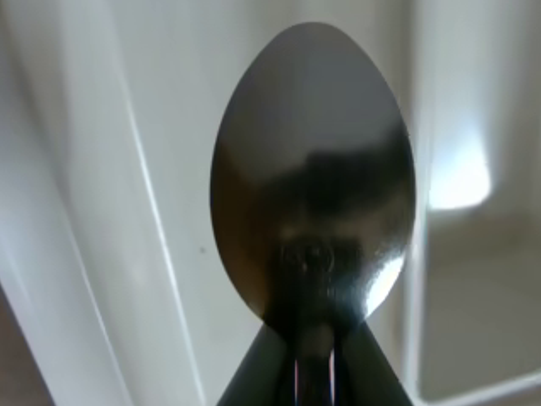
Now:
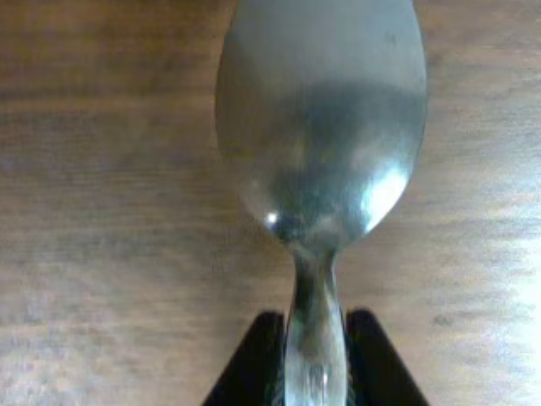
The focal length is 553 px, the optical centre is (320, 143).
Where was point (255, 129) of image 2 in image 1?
moved
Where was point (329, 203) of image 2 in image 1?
moved
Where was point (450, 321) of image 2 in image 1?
out of view
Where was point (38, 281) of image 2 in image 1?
out of view
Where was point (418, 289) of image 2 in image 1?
out of view
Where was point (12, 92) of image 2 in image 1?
out of view
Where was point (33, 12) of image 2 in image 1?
out of view
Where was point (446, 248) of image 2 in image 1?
out of view
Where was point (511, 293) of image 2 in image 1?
out of view
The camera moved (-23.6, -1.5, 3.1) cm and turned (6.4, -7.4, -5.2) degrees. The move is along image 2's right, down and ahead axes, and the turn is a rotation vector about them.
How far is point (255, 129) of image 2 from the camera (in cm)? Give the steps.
Match in image 1: it moved, so can't triangulate
Depth by eye ≈ 7.5 cm
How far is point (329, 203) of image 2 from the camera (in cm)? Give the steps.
Match in image 1: it moved, so can't triangulate
Depth by eye ≈ 7.5 cm
